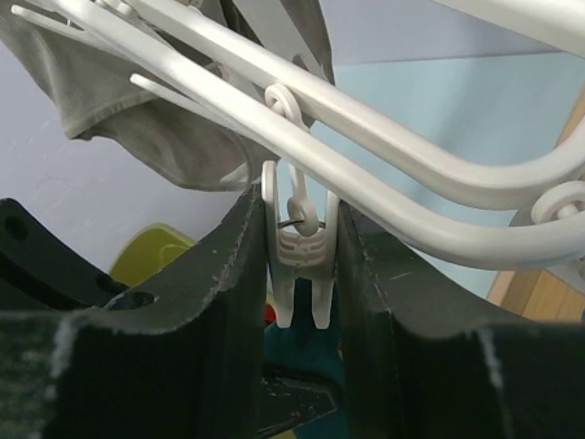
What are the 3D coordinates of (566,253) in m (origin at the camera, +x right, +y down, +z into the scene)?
(0.050, 0.006, 0.093)

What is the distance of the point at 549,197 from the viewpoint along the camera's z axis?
0.093 meters

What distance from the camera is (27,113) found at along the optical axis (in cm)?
66.8

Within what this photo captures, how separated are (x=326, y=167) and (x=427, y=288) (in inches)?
1.45

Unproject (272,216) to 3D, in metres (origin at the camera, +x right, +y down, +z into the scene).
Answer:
(-0.005, -0.001, 0.131)

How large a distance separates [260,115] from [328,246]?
3.8cm

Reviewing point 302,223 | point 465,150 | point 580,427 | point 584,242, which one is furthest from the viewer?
point 465,150

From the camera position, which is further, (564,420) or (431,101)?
(431,101)

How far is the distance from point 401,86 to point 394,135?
2.285 feet

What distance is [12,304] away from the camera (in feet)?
0.503

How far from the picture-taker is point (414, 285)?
8.7cm

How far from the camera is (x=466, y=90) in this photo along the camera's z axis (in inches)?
27.00

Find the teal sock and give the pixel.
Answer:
(328,358)

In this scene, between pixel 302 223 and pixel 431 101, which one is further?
pixel 431 101

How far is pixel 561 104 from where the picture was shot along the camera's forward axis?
0.590 metres

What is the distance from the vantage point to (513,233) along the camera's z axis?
9.4 cm

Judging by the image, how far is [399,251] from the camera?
0.103m

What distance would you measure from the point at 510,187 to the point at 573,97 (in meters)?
0.585
